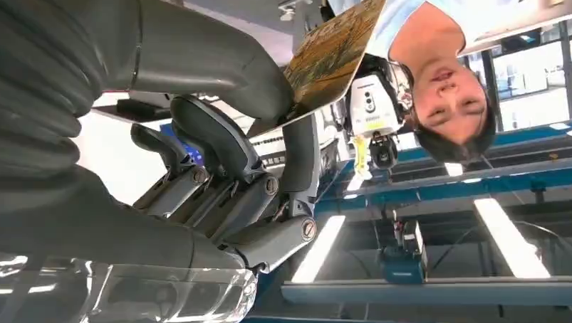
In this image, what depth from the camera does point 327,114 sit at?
6.739ft

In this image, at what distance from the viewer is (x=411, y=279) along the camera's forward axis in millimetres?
2042

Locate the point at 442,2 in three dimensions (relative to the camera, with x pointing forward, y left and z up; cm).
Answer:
(64.1, -33.0, 33.7)

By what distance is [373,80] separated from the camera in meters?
1.831

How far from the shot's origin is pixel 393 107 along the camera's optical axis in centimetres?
185.0

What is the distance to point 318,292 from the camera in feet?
8.013

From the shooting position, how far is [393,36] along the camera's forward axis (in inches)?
27.85

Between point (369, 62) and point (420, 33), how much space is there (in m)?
1.294

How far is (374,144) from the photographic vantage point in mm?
2057

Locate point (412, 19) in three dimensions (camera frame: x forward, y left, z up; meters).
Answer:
(0.674, -0.280, 0.315)

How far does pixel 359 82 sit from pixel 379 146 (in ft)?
1.526

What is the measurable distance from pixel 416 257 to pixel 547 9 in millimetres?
2036

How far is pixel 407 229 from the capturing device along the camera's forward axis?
2.039 metres

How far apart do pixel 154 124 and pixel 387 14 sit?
2.925 ft

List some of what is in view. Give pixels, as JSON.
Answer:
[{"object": "card", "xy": [333, 56]}, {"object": "person", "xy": [444, 81]}]
